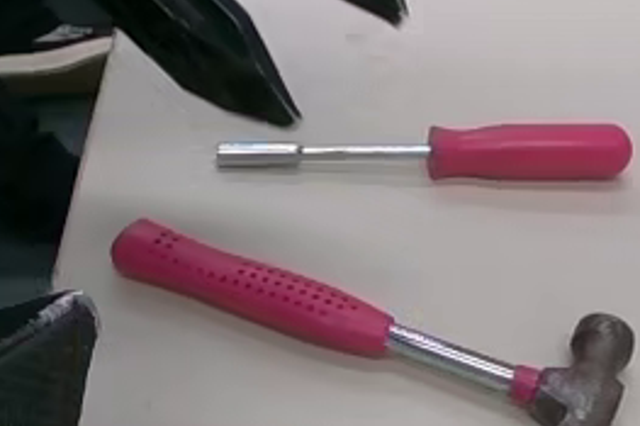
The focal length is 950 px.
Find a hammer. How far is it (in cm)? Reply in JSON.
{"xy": [575, 398], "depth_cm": 29.4}
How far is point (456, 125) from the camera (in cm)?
42.6
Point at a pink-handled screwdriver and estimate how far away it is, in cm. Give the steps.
Location: (504, 149)
Edges: (217, 153), (631, 153)
Apparent size = 631 − 217 = 414 px
Real size ≈ 17.1 cm
Distance from the camera = focal length × real size / apparent size = 950 × 17.1 / 414 = 39.2 cm
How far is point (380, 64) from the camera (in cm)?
46.0
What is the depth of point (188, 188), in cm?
38.6
